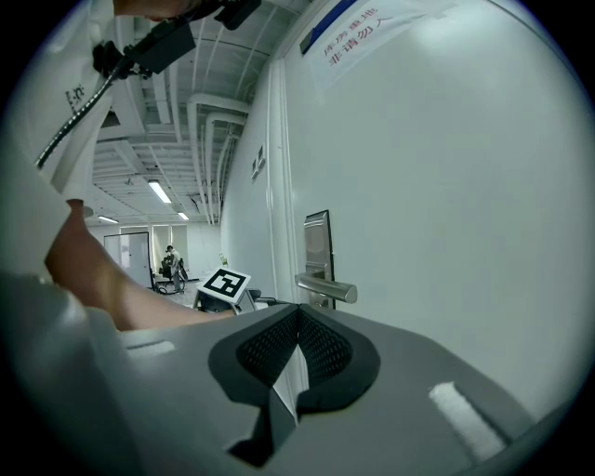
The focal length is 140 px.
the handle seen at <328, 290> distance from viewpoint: 0.177 m.
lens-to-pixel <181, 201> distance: 2.782 m.
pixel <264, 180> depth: 0.562 m.
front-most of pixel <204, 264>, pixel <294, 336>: Pixel <294, 336>.
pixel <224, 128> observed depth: 1.110 m.
